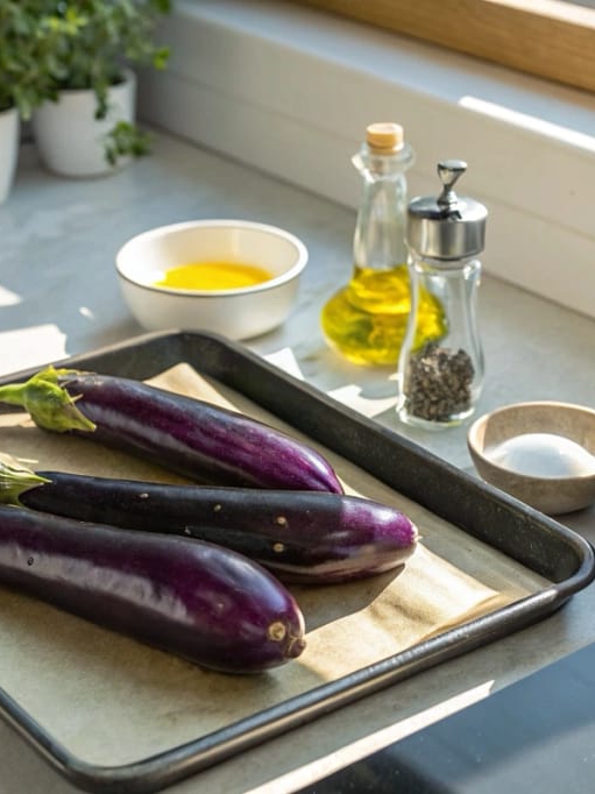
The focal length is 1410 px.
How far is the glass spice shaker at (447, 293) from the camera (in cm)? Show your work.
Edges: (446, 160), (439, 427)
Physical size ≈ 21.2 cm
Size in pixels = sqrt((446 - 439)^2 + (427 - 160)^2) = 267 px
Depth = focal length * physical size / size in pixels = 1410 * 21.2 / 267 = 112.0 cm
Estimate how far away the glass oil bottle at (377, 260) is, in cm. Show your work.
Edges: (354, 155), (394, 367)
Physical size ≈ 18.5 cm
Size in pixels = sqrt((394 - 354)^2 + (367 - 155)^2) = 216 px
Depth = focal length * physical size / size in pixels = 1410 * 18.5 / 216 = 120.8 cm
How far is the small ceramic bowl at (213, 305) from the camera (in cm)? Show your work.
Edges: (115, 265), (299, 286)
Physical size ≈ 16.8 cm
Size in pixels = sqrt((299 - 115)^2 + (286 - 265)^2) = 185 px
Depth = focal length * physical size / size in pixels = 1410 * 16.8 / 185 = 128.0 cm
